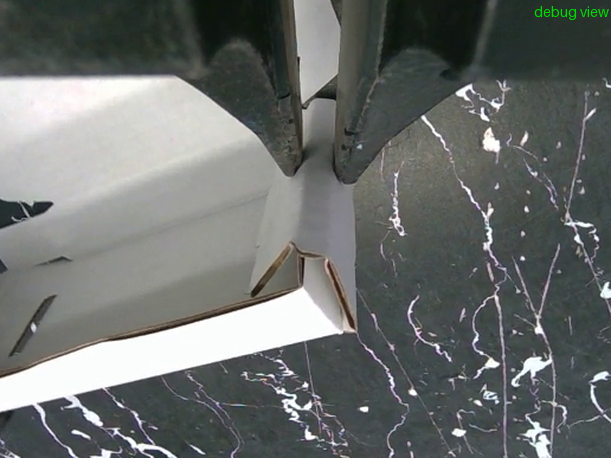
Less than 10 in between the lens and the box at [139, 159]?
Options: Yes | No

Yes

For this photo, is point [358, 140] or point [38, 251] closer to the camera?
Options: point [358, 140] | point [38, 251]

point [358, 140]

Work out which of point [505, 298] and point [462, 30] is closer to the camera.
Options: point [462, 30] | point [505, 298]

point [462, 30]

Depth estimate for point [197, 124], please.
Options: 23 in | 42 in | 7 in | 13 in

7 in

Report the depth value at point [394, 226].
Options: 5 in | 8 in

8 in

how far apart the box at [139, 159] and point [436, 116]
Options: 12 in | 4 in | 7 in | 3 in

4 in

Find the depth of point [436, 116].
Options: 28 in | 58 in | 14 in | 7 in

7 in

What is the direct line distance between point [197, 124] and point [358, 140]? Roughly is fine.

4 in.

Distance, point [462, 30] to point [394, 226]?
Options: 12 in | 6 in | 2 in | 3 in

6 in

